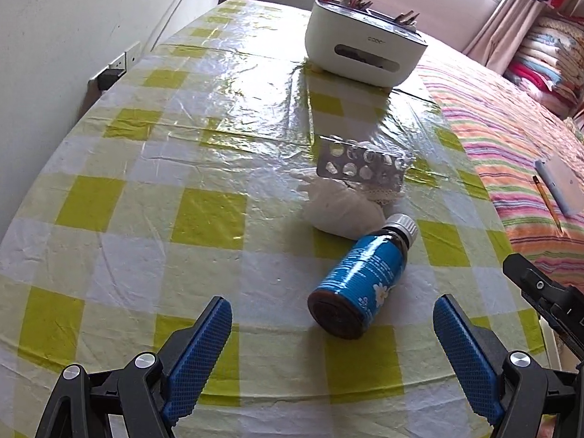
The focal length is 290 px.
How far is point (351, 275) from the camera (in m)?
0.18
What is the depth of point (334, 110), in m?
0.38
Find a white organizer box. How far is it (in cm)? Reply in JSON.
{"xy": [363, 44], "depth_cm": 39.1}
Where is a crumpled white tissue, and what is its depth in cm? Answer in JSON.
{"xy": [342, 211], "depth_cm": 23.2}
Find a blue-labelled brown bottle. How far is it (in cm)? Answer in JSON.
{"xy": [362, 280], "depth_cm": 17.8}
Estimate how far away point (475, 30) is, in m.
2.17
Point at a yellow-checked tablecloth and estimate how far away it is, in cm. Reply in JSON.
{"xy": [141, 180], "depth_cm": 21.4}
